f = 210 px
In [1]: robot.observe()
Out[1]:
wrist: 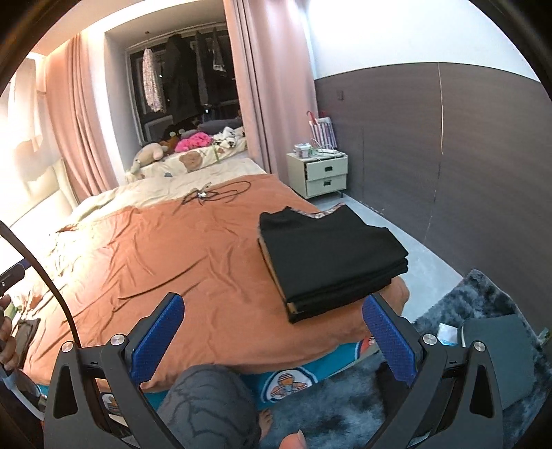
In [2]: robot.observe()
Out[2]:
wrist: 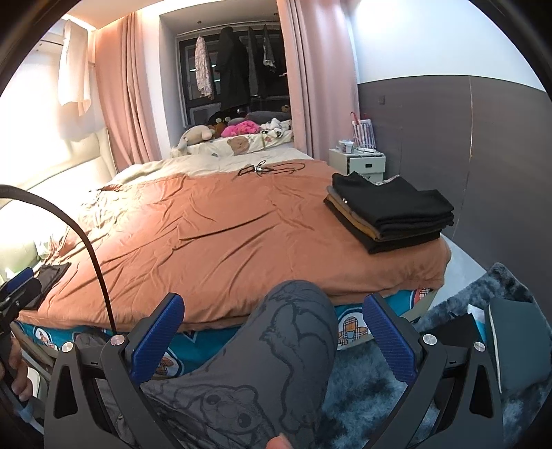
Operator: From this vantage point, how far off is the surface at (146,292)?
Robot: Roughly 326 millimeters
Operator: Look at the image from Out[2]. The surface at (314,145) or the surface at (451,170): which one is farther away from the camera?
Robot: The surface at (314,145)
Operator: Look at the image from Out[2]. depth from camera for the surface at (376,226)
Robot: Roughly 334 millimeters
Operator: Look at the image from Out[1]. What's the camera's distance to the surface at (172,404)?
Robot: Roughly 193 millimeters
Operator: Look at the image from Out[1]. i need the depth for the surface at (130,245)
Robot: Roughly 617 millimeters
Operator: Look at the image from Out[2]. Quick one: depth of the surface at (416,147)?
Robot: Roughly 1147 millimeters
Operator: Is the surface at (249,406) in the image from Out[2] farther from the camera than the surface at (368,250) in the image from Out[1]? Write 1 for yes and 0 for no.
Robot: 0
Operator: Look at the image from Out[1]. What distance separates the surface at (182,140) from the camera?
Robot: Roughly 1361 millimeters
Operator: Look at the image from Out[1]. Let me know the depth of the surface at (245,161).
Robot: Roughly 1229 millimeters
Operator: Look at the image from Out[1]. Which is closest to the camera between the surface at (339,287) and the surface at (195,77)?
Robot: The surface at (339,287)
